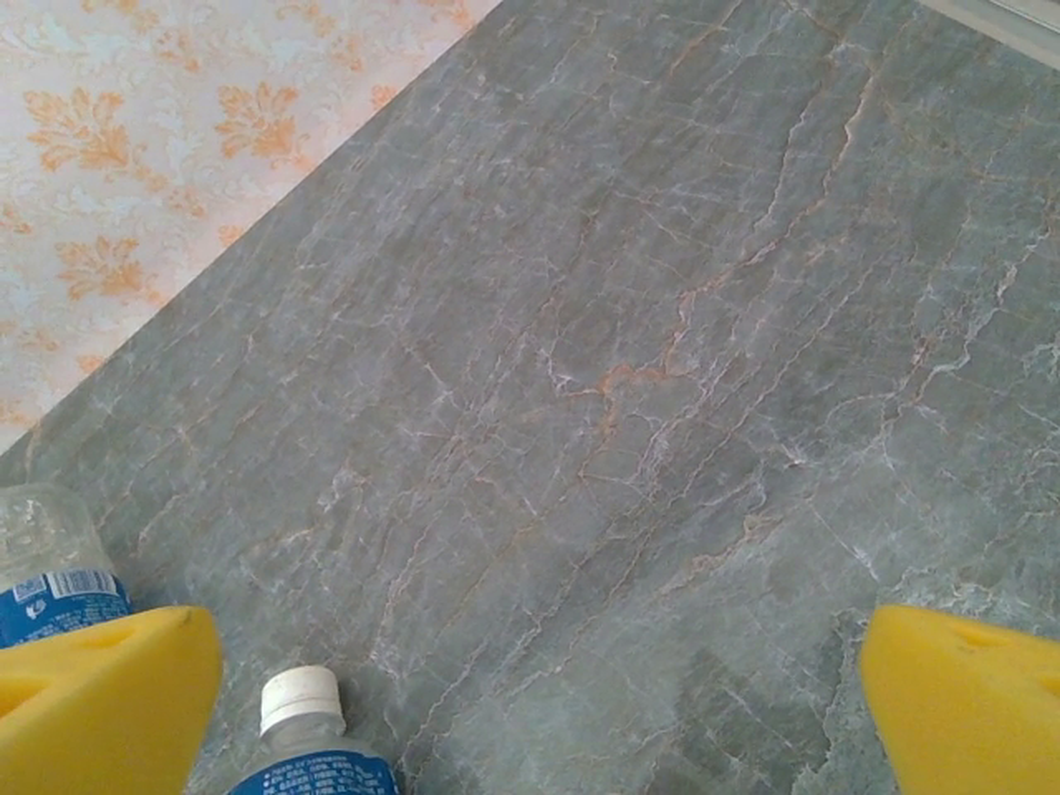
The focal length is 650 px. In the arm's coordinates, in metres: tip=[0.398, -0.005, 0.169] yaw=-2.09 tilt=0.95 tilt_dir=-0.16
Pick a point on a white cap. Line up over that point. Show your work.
White cap: at (300, 691)
Where the gripper would land: (739, 656)
Gap right in the picture ≈ -0.164 m
Gap up in the picture ≈ -0.012 m
Picture right, in the arm's axes = (cos(yaw), sin(yaw)) = (cos(-2.09), sin(-2.09)) = (-0.496, -0.868)
Picture up, in the arm's axes = (-sin(yaw), cos(yaw)) = (0.868, -0.496)
Move = gap right × picture right + gap up × picture up = -0.164 × (-0.496, -0.868) + (-0.012) × (0.868, -0.496) = (0.071, 0.148) m
Goal = tip + move = (0.398, -0.005) + (0.071, 0.148) = (0.469, 0.143) m
Distance to move = √(0.071² + 0.148²) = 0.164 m
Lined up before moving (within 0.02 m)? 0.164 ≥ 0.02, so no
